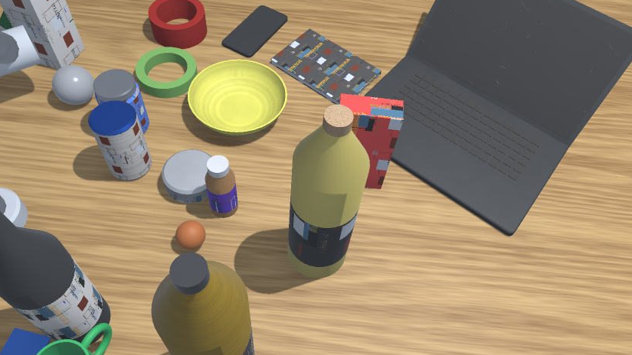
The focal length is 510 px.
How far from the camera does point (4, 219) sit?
464 mm

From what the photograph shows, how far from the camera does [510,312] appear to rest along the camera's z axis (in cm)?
73.3

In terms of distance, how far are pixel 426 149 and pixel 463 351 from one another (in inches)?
13.33

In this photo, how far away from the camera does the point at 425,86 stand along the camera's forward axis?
0.959 metres

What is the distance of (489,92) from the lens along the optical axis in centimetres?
94.6

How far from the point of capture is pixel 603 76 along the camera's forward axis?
2.803 feet

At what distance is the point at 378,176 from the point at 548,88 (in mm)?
362

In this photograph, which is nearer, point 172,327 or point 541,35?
point 172,327

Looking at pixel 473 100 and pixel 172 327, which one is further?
pixel 473 100

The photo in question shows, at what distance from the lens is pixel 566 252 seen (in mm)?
795

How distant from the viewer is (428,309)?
727 mm

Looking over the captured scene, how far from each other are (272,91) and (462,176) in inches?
14.38

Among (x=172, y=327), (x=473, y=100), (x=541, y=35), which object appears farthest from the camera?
(x=473, y=100)

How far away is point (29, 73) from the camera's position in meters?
0.924

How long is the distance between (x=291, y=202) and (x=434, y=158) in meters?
0.339

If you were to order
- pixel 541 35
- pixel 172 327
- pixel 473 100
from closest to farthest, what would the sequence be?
pixel 172 327 → pixel 541 35 → pixel 473 100

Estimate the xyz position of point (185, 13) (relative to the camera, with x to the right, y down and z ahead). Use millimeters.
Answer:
(-262, -330, 1023)

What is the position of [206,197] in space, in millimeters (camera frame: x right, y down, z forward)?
(-171, 32, 797)

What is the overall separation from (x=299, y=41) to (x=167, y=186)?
1.355 feet

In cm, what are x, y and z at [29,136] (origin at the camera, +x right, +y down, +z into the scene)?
(-47.5, -6.8, 84.7)

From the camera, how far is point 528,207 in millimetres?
822

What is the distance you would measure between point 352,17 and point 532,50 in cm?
37.2
